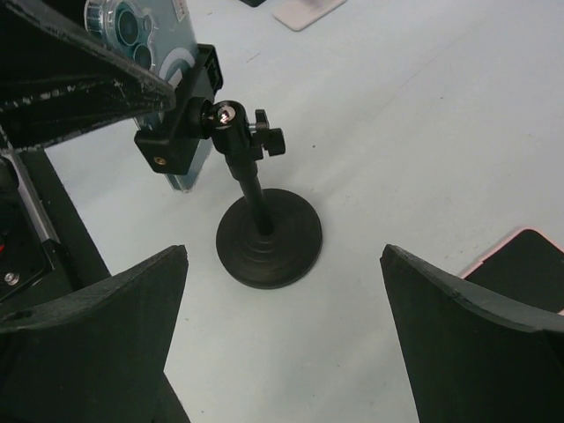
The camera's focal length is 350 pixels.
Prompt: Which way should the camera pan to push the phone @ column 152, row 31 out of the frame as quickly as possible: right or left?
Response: right

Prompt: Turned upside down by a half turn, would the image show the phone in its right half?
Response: yes

